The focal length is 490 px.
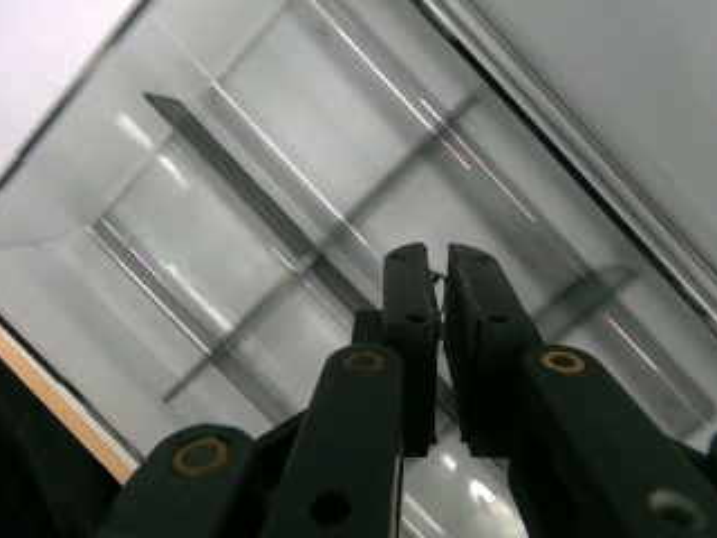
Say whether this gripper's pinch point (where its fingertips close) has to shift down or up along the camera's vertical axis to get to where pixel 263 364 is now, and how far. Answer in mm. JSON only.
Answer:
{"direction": "down", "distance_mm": 25}

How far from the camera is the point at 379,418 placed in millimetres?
58

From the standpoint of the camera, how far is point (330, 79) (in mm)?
143

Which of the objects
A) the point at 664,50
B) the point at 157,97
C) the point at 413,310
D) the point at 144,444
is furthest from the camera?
the point at 144,444

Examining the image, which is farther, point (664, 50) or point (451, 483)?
point (451, 483)

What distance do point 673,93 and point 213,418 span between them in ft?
0.571

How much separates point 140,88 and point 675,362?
0.184 meters

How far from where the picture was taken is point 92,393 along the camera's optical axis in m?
0.178

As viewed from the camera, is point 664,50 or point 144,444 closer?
point 664,50

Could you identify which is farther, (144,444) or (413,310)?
(144,444)

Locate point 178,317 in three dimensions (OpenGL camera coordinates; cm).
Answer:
(-5.9, -1.6, -16.6)

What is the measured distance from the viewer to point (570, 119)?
0.436 feet

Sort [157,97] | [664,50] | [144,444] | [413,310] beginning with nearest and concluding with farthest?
[413,310] → [664,50] → [157,97] → [144,444]

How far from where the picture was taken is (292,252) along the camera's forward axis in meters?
0.155

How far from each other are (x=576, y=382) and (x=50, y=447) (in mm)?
251

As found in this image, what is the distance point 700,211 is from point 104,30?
18.4 centimetres

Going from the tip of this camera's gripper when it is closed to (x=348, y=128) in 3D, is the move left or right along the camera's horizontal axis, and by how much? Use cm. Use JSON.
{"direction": "left", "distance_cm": 2.0}

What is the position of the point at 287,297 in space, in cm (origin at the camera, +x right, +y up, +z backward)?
(-2.2, -0.9, -15.8)

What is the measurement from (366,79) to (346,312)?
0.071 meters

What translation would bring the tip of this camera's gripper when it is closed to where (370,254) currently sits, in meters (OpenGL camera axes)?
(-0.013, 0.011, -0.039)

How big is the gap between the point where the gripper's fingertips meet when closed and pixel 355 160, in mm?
56

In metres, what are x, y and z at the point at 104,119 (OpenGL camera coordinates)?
(-0.079, 0.047, -0.158)

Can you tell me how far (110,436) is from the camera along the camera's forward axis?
18.6 centimetres

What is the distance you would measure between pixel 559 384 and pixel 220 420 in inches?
5.32

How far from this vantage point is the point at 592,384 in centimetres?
6.2

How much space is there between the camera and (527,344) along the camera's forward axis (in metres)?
0.072

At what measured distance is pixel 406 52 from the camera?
138 mm
